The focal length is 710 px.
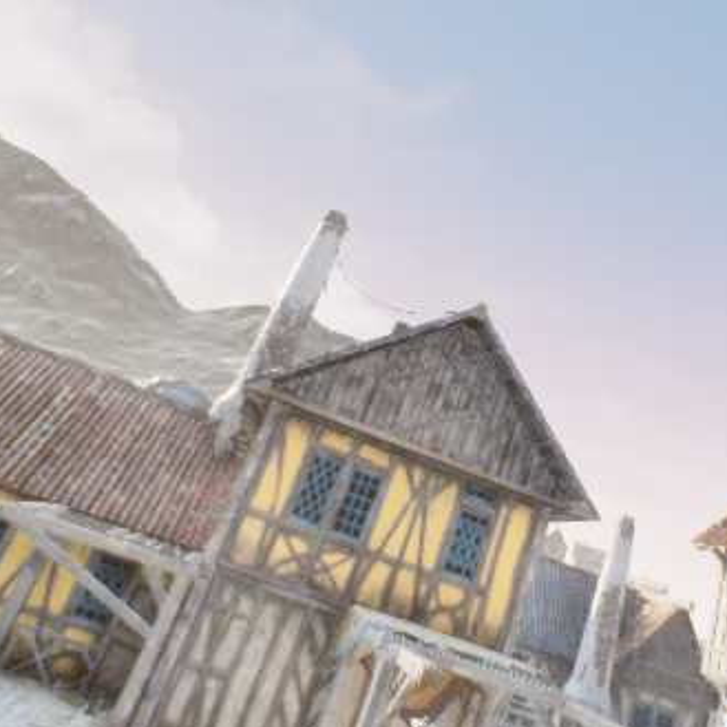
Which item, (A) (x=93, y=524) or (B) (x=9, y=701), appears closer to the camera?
(B) (x=9, y=701)

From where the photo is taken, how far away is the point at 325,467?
13.7m

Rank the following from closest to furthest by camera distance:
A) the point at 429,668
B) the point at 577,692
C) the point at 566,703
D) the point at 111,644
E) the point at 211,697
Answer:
the point at 429,668 < the point at 566,703 < the point at 211,697 < the point at 111,644 < the point at 577,692

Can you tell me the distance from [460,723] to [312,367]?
685 centimetres

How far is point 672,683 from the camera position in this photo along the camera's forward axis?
24561 millimetres

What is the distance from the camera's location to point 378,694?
33.4 feet

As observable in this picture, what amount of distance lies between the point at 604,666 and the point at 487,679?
1586 cm

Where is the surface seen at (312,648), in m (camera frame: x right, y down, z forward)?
(-0.71, 4.83, 13.16)

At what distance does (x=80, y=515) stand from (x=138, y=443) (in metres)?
2.28

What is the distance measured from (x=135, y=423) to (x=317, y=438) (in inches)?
233

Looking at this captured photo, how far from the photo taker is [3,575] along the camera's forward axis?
15558 millimetres

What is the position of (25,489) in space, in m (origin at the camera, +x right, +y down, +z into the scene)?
(-6.38, 2.33, 15.51)

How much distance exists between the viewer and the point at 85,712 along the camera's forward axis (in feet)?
46.2

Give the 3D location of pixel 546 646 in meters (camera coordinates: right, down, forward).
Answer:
(6.46, 9.53, 24.64)

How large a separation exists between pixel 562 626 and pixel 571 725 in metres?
16.5

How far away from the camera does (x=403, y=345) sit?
14.1 meters

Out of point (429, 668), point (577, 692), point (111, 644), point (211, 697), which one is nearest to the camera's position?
point (429, 668)

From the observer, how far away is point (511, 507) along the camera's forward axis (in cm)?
1410

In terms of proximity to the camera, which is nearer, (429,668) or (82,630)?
(429,668)

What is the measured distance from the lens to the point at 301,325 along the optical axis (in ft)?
63.2

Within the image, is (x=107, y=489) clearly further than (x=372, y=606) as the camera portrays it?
Yes

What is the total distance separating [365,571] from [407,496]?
1503 millimetres

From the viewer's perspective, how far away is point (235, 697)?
42.3 ft
